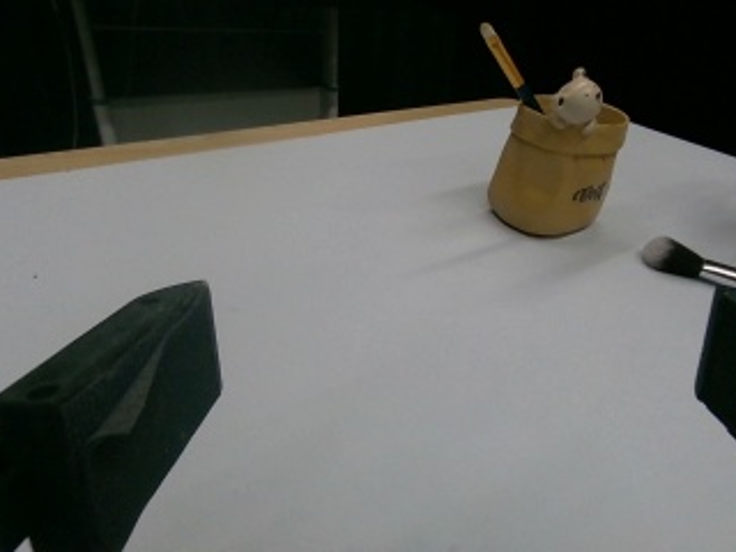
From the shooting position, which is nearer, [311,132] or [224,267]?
[224,267]

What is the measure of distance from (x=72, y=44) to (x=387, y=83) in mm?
1073

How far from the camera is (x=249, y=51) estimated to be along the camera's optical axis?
64.65 inches

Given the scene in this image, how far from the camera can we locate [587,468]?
18.4 cm

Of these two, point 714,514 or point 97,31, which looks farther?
point 97,31

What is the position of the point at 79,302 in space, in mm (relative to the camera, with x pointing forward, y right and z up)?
(251, -137, -13)

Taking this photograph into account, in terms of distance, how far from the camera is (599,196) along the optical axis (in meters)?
0.327

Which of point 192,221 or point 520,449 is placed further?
point 192,221

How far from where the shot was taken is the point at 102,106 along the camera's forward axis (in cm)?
147.2

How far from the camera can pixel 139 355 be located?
0.067 m

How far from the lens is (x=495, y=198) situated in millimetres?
341

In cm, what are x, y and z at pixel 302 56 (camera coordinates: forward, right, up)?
(172.1, -21.8, 74.8)

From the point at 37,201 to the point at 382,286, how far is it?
0.751 feet

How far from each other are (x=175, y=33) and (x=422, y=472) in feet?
5.464

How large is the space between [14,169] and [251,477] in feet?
1.173

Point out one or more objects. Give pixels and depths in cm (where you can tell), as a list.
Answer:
- pot (553,173): 30.6 cm
- makeup brush (725,277)

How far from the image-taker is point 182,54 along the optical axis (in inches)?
61.45

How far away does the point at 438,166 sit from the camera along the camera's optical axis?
0.434 m
